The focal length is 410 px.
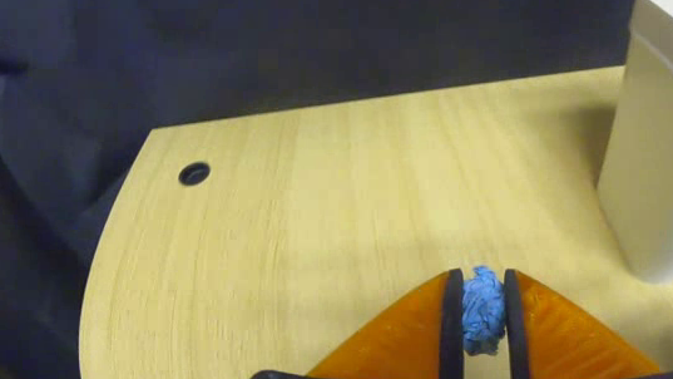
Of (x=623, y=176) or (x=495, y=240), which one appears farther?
(x=495, y=240)

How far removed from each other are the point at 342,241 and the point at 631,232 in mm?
326

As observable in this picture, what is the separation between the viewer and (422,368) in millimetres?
83

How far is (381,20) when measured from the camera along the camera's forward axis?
479mm

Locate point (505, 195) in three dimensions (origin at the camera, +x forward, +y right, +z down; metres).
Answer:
(0.475, 0.211, 0.013)

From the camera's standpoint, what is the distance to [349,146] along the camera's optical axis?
587 mm

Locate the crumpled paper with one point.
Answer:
[484,310]

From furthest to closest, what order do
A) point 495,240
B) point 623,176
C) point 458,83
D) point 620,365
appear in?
point 458,83 > point 495,240 > point 623,176 > point 620,365

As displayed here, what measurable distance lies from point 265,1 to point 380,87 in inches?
9.21

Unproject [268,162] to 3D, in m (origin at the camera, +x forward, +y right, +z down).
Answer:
(0.593, -0.101, -0.041)

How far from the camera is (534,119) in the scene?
0.554 meters

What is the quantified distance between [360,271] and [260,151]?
0.894ft

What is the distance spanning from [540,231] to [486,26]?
0.328 m

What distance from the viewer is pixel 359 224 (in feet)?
1.617

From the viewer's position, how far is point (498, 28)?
0.486 meters

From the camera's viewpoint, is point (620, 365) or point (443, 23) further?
point (443, 23)

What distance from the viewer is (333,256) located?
18.32 inches

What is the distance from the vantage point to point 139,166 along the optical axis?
24.75 inches
